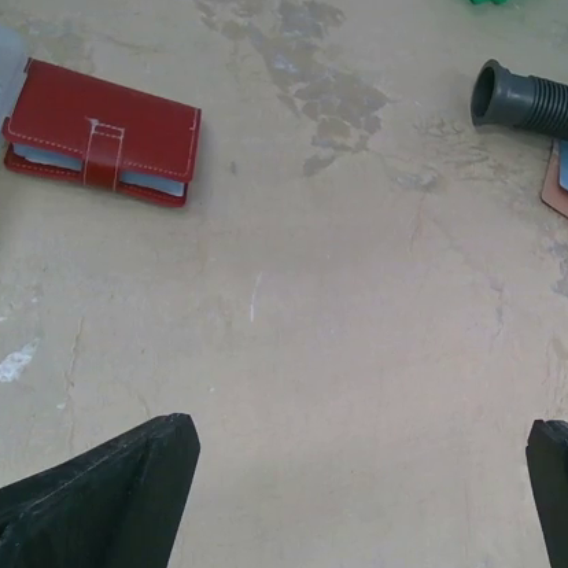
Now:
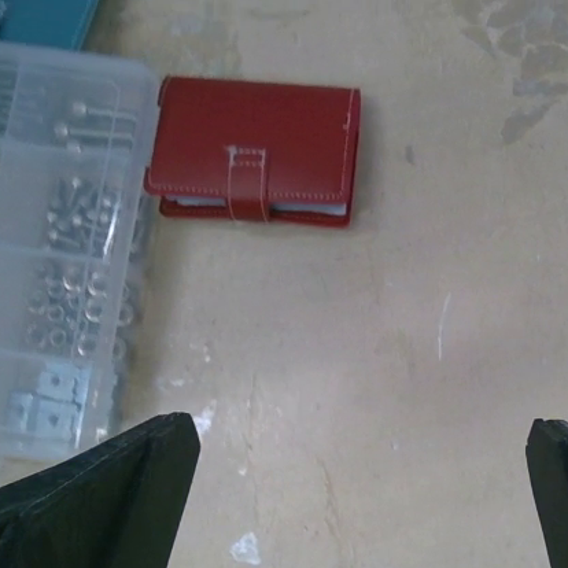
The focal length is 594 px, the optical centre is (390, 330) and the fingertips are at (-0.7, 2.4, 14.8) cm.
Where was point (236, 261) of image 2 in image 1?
[74, 221]
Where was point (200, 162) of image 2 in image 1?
[62, 124]
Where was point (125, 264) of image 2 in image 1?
out of view
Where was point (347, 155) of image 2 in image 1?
[191, 150]
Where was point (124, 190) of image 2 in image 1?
out of view
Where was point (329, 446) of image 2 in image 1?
[151, 385]
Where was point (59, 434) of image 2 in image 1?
out of view
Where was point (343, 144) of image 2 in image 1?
[190, 140]
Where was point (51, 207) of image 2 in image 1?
out of view
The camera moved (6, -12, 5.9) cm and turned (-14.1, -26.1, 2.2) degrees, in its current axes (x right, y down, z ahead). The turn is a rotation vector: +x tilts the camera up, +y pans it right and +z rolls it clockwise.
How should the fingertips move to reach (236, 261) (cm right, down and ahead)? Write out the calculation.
Same point in image 1: (74, 221)
Lens distortion: small
With the camera's turn undone = (74, 221) rotated by (14.1, 26.1, -2.2) degrees = (354, 89)
Disparity in y = 89 - 261 = -172 px
Pixels from centre = 89 - 330 = -241 px
Depth = (focal length * move down - pixels from centre * move ahead) / disparity = (594 * (-12) - (-241) * 5.9) / (-172) = (-7128 - (-1421.9)) / (-172) = -5706.1 / (-172) = 33.2 cm
Right of the camera = (x - centre x) * depth / focal length = (236 - 390) * 33.2 / 594 = -8.6 cm
Down from the camera = (y - centre y) * depth / focal length = (261 - 330) * 33.2 / 594 = -3.9 cm
Offset = (right, down, depth) - fingertips = (-8.6, -3.9, 33.2) - (-0.7, 2.4, 14.8) = (-7.9, -6.3, 18.4) cm
Would the fingertips close on that exact spot? no
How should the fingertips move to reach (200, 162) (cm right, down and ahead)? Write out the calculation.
Same point in image 1: (62, 124)
Lens distortion: small
With the camera's turn undone = (62, 124) rotated by (14.1, 26.1, -2.2) degrees = (334, -9)
Disparity in y = -9 - 162 = -171 px
Pixels from centre = -9 - 330 = -339 px
Depth = (focal length * move down - pixels from centre * move ahead) / disparity = (594 * (-12) - (-339) * 5.9) / (-171) = (-7128 - (-2000.1)) / (-171) = -5127.9 / (-171) = 30.0 cm
Right of the camera = (x - centre x) * depth / focal length = (200 - 390) * 30.0 / 594 = -9.6 cm
Down from the camera = (y - centre y) * depth / focal length = (162 - 330) * 30.0 / 594 = -8.5 cm
Offset = (right, down, depth) - fingertips = (-9.6, -8.5, 30.0) - (-0.7, 2.4, 14.8) = (-8.9, -10.9, 15.2) cm
Would the fingertips close on that exact spot? no
